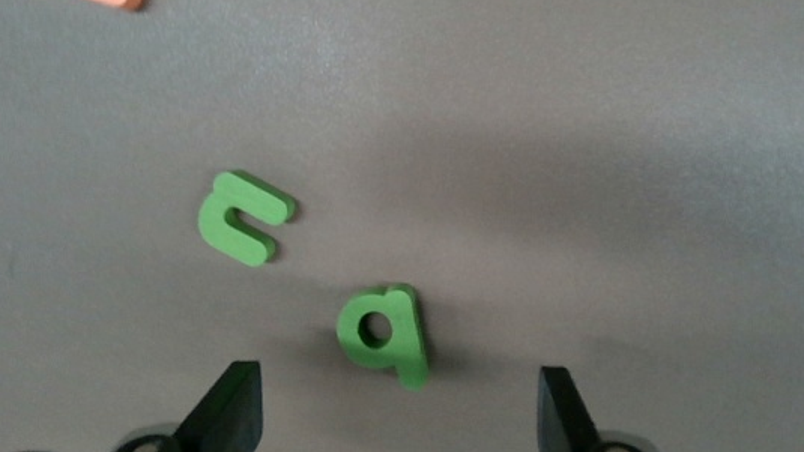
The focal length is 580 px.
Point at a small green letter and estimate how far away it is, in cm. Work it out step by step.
Pixel: (398, 352)
Endpoints: (342, 348), (421, 335)
Span in pixels = √((421 - 342)² + (348 - 335)²) = 80 px
Physical span ≈ 2.5 cm
Depth = focal length · physical span / span in pixels = 580 · 2.5 / 80 = 18.1 cm
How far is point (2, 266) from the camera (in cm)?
18.7
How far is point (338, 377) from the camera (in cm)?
18.9
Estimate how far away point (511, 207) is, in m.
0.180
